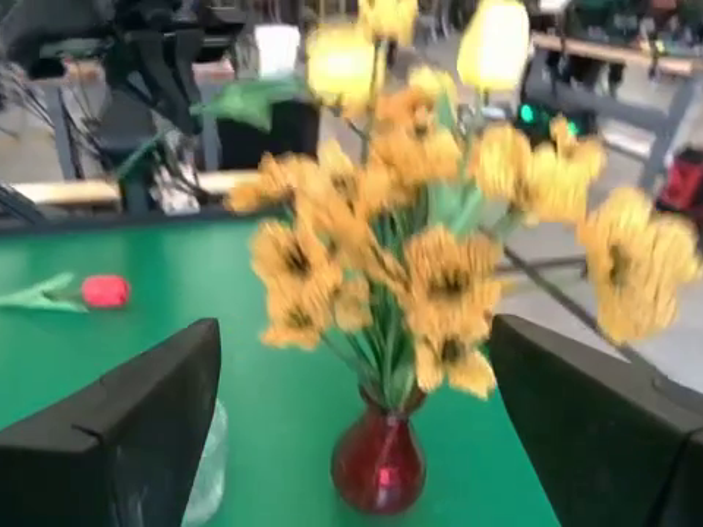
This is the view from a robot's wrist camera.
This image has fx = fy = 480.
i need the depth for point (164,132)
[1] 100.9 centimetres [2] 37.7 centimetres [3] 61.7 centimetres [4] 165.1 centimetres
3
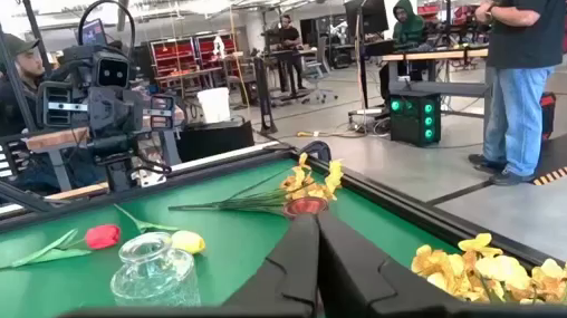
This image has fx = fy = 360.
i need the depth for point (16,170)
[1] 117.6 centimetres [2] 186.6 centimetres
2
